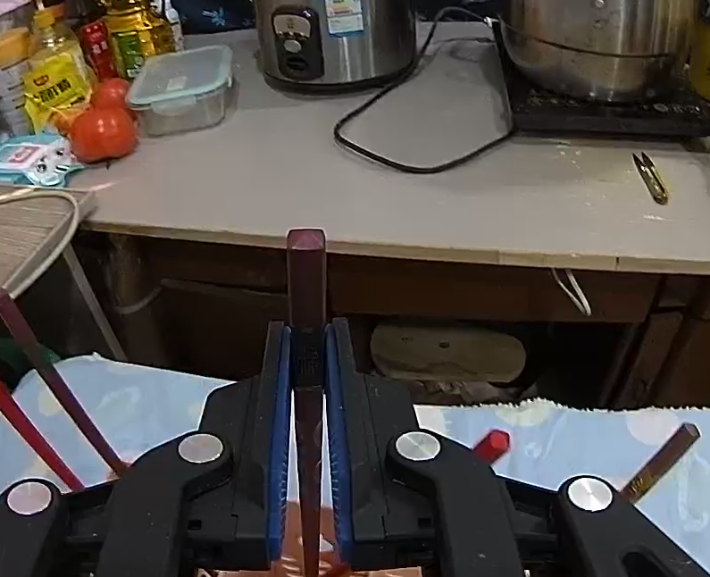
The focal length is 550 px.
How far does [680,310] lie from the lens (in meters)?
0.67

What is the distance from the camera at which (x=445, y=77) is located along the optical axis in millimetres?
780

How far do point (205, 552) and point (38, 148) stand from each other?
0.75m

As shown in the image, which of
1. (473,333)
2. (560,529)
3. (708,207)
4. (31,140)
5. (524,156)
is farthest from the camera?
(473,333)

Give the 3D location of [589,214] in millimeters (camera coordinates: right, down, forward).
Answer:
(238, -67, 520)

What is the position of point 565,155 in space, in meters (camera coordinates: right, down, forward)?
(0.249, -0.147, 0.603)

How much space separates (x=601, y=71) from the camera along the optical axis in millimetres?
565

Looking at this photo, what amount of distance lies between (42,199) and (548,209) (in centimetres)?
57.1

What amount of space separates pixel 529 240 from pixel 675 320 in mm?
353

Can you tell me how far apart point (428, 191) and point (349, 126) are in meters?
0.18

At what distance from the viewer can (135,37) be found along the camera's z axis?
782 mm

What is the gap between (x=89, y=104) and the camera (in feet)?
2.32

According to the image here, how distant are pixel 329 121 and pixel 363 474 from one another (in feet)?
2.22

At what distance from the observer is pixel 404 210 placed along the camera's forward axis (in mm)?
553

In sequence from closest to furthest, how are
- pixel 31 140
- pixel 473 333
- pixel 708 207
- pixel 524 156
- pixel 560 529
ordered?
1. pixel 560 529
2. pixel 708 207
3. pixel 524 156
4. pixel 31 140
5. pixel 473 333

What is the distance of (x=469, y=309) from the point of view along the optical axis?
661 mm

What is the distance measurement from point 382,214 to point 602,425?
0.29 m

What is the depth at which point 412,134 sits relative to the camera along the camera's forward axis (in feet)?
2.16

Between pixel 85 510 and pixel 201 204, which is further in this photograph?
pixel 201 204

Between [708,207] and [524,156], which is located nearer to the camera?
[708,207]

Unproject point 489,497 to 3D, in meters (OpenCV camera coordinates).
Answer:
(0.018, 0.029, 0.070)

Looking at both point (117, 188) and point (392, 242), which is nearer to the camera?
point (392, 242)

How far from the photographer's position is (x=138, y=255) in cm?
77.7
